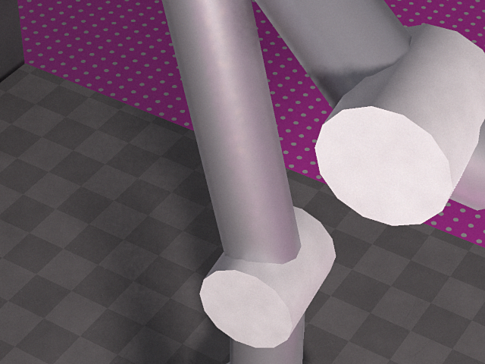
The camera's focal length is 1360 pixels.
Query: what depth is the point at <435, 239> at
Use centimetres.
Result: 151.1cm
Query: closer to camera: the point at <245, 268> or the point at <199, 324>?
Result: the point at <245, 268>
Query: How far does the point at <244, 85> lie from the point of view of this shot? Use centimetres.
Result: 104.3cm
